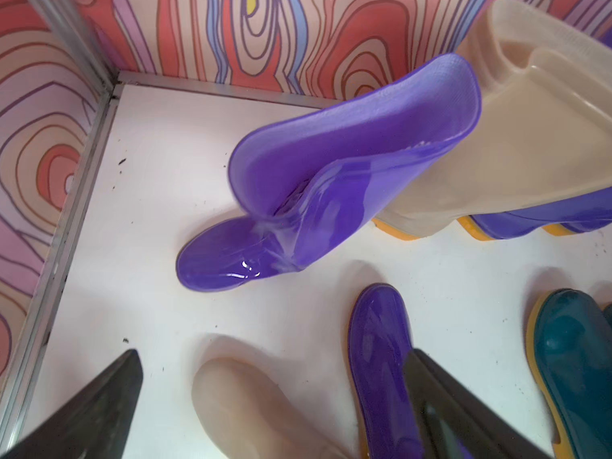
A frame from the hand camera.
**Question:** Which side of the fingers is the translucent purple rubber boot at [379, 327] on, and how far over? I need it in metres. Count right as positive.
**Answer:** 0.13

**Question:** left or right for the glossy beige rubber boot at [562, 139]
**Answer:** right

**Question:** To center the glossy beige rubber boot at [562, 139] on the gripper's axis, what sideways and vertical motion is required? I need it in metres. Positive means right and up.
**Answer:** [0.21, 0.04]

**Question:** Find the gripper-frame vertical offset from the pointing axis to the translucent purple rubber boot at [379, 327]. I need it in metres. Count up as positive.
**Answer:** -0.18

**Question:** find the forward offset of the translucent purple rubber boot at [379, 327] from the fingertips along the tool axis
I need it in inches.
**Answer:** 7

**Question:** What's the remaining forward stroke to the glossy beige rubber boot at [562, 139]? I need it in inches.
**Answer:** 5

